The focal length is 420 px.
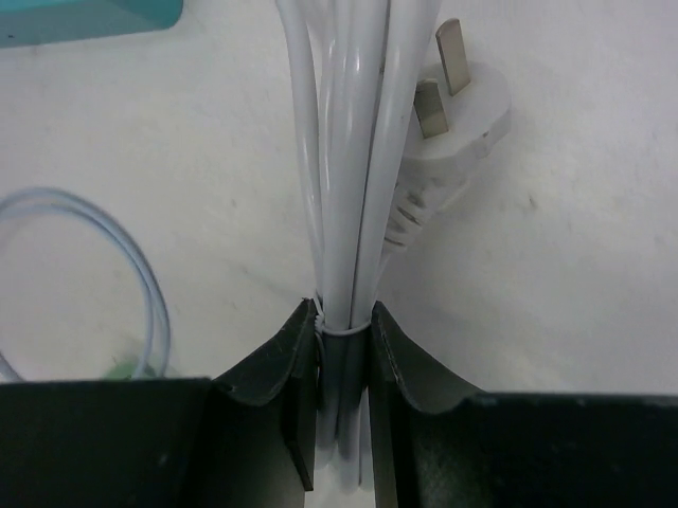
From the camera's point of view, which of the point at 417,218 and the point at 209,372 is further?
the point at 209,372

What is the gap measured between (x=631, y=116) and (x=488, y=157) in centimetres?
4.5

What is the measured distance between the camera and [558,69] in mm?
134

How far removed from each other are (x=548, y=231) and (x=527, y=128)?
1.42 inches

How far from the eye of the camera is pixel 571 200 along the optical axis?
141mm

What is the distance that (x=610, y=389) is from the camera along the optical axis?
151 mm

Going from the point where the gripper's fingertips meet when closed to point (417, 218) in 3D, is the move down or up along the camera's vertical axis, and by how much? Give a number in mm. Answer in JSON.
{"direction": "up", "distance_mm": 30}

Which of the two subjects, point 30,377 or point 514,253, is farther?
point 30,377

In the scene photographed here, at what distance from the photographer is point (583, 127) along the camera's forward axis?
136 millimetres

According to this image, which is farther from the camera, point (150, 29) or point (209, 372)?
point (209, 372)

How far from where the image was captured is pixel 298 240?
0.168 metres

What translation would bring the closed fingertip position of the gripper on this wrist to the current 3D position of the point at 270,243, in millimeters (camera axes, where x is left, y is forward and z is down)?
(30, 22, -25)

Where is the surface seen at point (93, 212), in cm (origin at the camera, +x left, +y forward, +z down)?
(11.6, 18.9, -2.2)

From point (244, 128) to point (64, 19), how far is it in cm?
7.9

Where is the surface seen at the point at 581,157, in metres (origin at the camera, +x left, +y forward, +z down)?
(-0.078, 0.138, -0.035)

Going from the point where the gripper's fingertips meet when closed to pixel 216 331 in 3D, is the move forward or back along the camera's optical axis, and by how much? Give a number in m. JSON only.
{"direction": "forward", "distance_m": 0.037}

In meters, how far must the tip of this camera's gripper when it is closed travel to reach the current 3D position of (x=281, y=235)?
0.043

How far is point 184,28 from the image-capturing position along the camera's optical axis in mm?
161

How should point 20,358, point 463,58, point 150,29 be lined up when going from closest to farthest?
point 463,58, point 150,29, point 20,358

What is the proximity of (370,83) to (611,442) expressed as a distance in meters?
0.080

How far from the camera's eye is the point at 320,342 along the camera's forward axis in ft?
0.333

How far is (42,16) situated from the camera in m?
0.156

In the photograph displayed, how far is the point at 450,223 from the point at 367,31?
82mm

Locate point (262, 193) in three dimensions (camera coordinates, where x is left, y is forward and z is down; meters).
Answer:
(0.034, 0.168, -0.027)

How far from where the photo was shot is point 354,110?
0.092 meters

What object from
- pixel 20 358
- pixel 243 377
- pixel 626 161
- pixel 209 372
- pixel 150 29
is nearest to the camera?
pixel 243 377
